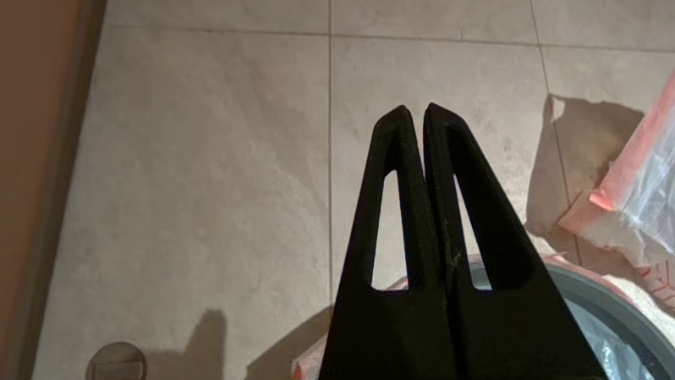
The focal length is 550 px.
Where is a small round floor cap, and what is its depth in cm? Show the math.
Position in the image: (116, 372)
Endpoints: (85, 372), (147, 372)
Apparent size = 147 − 85 = 62 px
Physical size ≈ 6.3 cm
Depth = focal length × physical size / apparent size = 550 × 6.3 / 62 = 55.9 cm
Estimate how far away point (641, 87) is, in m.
0.824
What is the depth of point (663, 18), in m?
0.894
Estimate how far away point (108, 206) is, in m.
0.651
